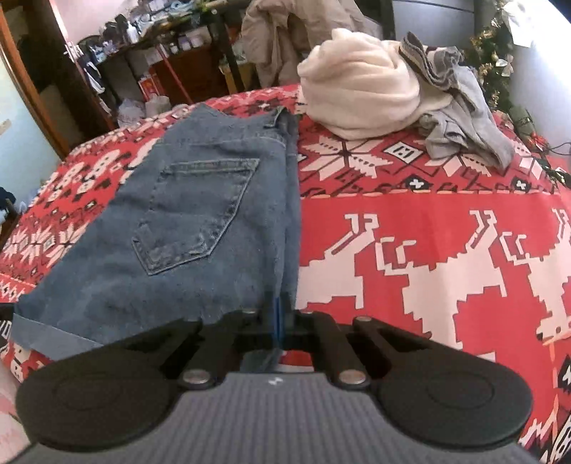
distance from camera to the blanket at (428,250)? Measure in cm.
approximately 17.2 cm
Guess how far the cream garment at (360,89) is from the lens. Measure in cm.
approximately 23.7 cm
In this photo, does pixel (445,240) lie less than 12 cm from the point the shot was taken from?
no
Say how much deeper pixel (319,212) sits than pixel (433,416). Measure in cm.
approximately 18.5 cm
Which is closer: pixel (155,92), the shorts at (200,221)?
the shorts at (200,221)
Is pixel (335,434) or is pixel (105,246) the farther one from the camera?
pixel (105,246)
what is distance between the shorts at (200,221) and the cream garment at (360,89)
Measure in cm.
approximately 20.9 cm
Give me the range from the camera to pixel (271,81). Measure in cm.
approximately 106.5 cm
